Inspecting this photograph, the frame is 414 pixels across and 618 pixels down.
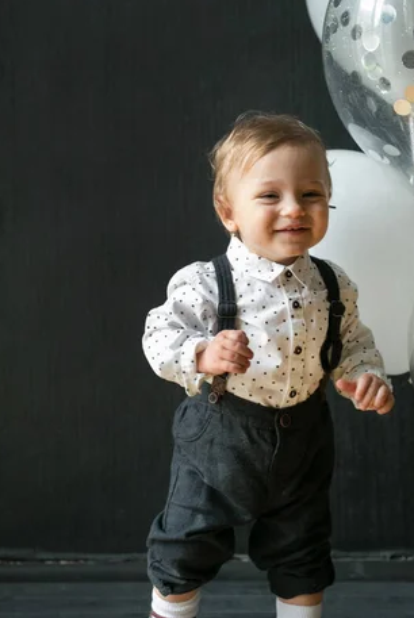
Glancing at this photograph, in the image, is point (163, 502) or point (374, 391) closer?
point (374, 391)

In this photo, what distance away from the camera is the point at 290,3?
77.1 inches

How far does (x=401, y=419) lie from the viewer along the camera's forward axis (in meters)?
2.01

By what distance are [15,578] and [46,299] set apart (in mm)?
524

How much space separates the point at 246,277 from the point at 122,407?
2.07 ft

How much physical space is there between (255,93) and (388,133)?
53cm

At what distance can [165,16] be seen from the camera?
196 centimetres

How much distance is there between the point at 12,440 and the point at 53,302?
0.89 ft

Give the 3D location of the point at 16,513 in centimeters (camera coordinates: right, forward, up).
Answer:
(-36, 205, -39)

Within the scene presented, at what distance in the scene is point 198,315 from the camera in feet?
4.78

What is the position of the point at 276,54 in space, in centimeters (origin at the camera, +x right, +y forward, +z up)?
(13, 196, 46)

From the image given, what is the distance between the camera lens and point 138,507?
204cm

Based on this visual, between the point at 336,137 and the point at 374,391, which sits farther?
the point at 336,137

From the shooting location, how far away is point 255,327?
4.79 ft

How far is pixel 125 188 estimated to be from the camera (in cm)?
199

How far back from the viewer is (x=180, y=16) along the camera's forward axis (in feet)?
6.43

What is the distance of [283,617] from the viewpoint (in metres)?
1.60

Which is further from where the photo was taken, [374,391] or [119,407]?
[119,407]

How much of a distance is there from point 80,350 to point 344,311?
0.66 metres

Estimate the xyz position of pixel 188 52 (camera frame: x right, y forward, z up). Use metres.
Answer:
(-0.03, 1.97, 0.47)

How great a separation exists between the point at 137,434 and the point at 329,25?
2.84 feet
